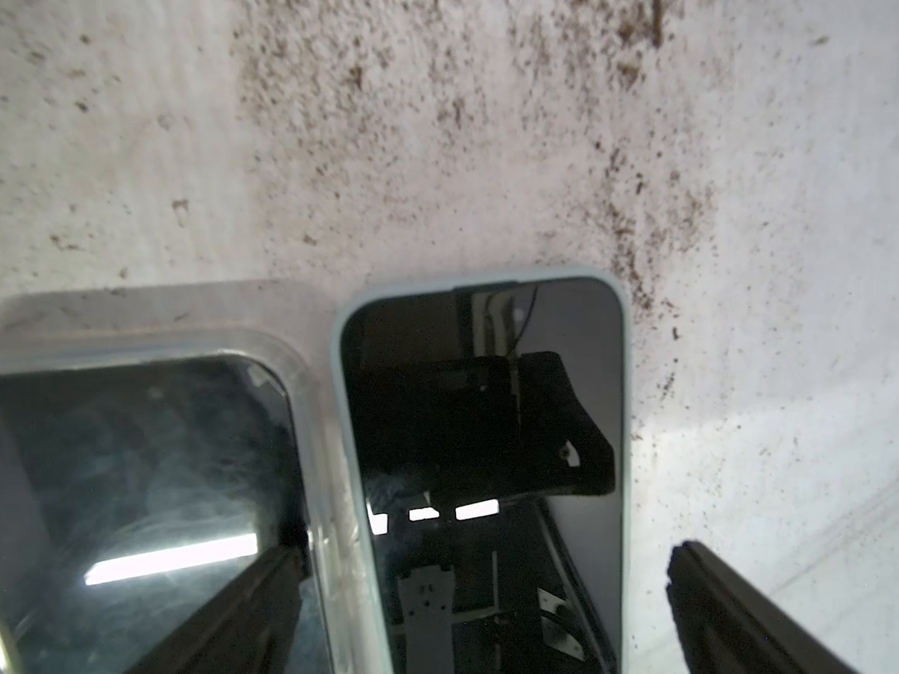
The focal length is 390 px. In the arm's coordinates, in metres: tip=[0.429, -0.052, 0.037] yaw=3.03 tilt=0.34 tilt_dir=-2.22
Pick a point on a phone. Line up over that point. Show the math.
Phone: pixel (478, 370)
Going straight down, the gripper lands at: (473, 521)
Gap right in the image ≈ 0.001 m
Gap up in the image ≈ 0.041 m
Image right, in the arm's axes = (cos(yaw), sin(yaw)) = (cos(3.03), sin(3.03)) = (-0.994, 0.111)
Image up, in the arm's axes = (-sin(yaw), cos(yaw)) = (-0.111, -0.994)
Move = gap right × image right + gap up × image up = 0.001 × (-0.994, 0.111) + 0.041 × (-0.111, -0.994) = (-0.006, -0.041) m
New position = tip + move = (0.429, -0.052) + (-0.006, -0.041) = (0.423, -0.093) m
Length of the move = √((-0.006)² + (-0.041)²) = 0.041 m
Lined up before the move (within 0.02 m)? 0.041 ≥ 0.02, so no
